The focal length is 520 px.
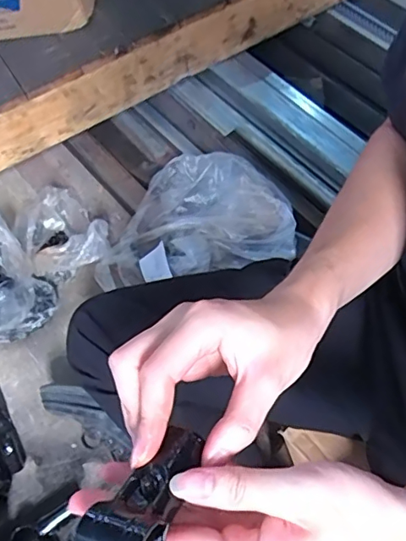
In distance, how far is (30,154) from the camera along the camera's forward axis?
87.1cm

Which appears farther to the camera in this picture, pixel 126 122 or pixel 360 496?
pixel 126 122

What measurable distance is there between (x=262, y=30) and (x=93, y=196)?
16.78 inches

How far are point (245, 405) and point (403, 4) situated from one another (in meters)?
1.074

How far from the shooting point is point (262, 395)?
273 millimetres

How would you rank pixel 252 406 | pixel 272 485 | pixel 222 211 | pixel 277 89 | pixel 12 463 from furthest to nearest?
1. pixel 277 89
2. pixel 222 211
3. pixel 12 463
4. pixel 252 406
5. pixel 272 485

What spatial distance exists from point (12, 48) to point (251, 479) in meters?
0.817

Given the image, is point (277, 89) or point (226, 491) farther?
point (277, 89)

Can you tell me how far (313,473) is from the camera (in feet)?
0.806

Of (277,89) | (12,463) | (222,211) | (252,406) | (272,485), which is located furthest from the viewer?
(277,89)

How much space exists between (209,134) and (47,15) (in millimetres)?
302

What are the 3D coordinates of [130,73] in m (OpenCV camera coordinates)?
(-0.115, -0.314, 0.868)

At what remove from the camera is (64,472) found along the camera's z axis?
2.201 feet

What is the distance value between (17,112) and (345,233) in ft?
2.005

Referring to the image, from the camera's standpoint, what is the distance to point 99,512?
0.753 feet

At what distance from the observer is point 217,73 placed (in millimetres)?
962

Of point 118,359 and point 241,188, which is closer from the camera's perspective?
point 118,359

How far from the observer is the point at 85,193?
36.31 inches

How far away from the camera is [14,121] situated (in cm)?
81.0

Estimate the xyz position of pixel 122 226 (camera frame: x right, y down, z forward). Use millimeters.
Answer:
(-131, -70, 860)

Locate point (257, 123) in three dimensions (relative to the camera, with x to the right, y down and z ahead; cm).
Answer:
(9.1, -24.1, 88.5)

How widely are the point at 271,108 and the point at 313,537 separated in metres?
0.772

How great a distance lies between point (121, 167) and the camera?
88.9 centimetres
